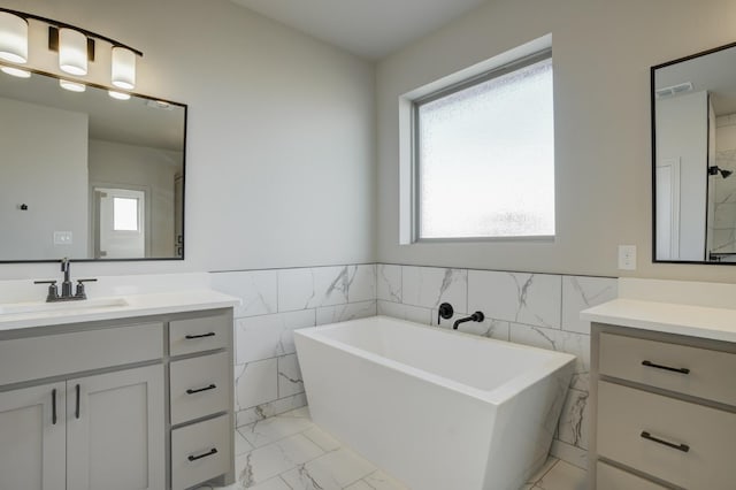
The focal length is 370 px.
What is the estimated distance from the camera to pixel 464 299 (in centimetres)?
251

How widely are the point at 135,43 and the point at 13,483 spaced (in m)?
2.07

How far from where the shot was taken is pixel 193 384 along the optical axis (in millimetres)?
1705

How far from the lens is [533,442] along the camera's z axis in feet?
5.69

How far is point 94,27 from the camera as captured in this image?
1.91 meters

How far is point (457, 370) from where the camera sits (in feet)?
7.70

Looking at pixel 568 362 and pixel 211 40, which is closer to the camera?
pixel 568 362

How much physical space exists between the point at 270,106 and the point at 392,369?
1901mm

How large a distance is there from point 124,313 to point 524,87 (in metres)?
2.52

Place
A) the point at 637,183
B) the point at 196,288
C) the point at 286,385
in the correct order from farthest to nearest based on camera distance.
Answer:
the point at 286,385 → the point at 196,288 → the point at 637,183

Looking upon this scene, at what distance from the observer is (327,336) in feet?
8.32

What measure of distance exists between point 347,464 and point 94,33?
2553 millimetres

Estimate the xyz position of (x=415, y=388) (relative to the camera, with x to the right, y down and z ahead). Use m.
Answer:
(0.21, 0.62, 1.62)

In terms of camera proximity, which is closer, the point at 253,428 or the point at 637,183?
the point at 637,183

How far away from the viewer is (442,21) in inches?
101

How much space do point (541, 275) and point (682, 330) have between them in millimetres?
894

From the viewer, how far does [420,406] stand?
1617mm

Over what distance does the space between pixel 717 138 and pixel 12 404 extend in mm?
2928

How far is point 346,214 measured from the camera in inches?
117

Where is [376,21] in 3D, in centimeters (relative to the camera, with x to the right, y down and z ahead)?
(6, -155, 258)

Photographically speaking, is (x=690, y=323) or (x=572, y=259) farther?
(x=572, y=259)

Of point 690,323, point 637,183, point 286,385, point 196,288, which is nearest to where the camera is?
point 690,323

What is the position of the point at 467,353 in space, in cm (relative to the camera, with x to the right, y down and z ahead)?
(61, 67, 229)
